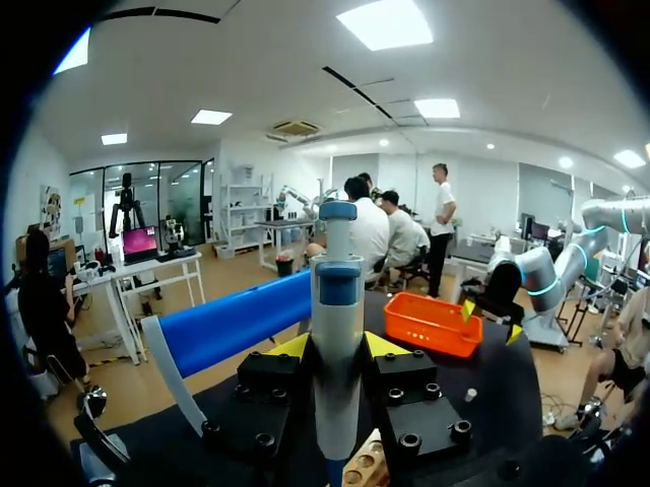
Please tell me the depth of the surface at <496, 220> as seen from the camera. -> 3.98 m
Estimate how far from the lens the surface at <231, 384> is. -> 0.37 m
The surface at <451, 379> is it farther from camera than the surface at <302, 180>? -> No
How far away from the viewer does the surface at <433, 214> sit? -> 4.85 m
